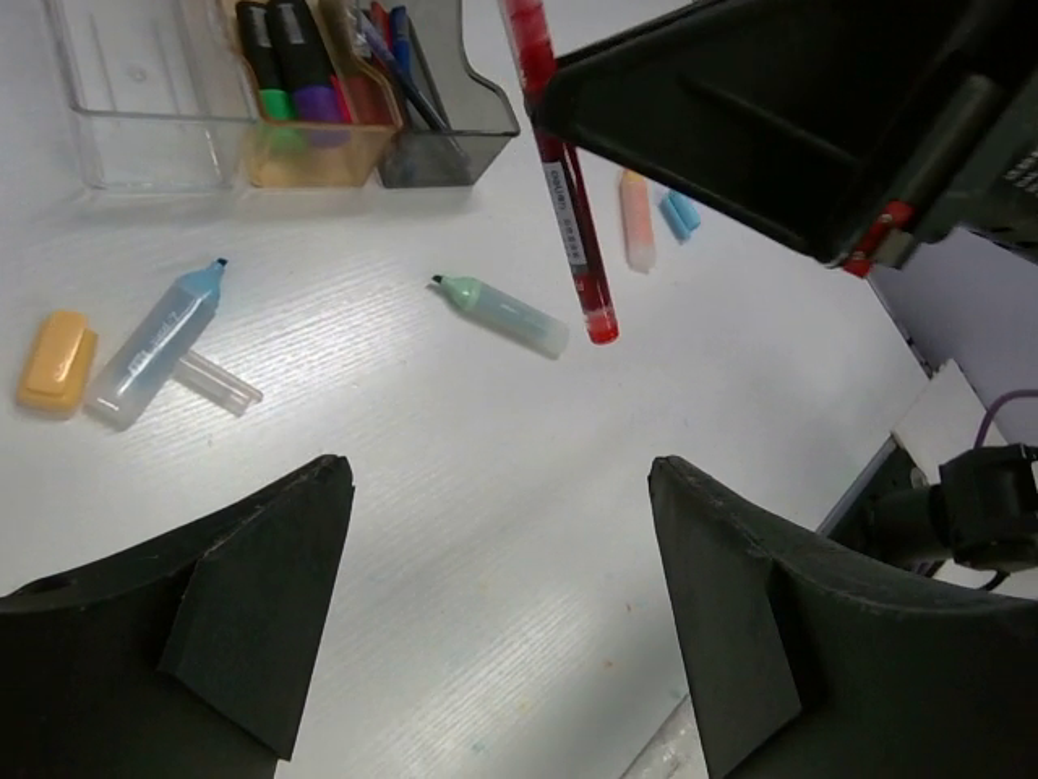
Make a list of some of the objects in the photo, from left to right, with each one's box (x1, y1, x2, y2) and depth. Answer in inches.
yellow eraser: [16, 310, 97, 415], 11.2 in
clear plastic organizer: [42, 0, 517, 192], 14.3 in
light blue marker: [86, 260, 227, 430], 11.9 in
clear plastic cap: [174, 351, 264, 417], 12.9 in
green marker: [235, 0, 297, 120], 15.3 in
blue pen: [358, 15, 451, 133], 17.2 in
blue pen: [389, 5, 412, 75], 18.0 in
green marker: [433, 276, 569, 359], 16.5 in

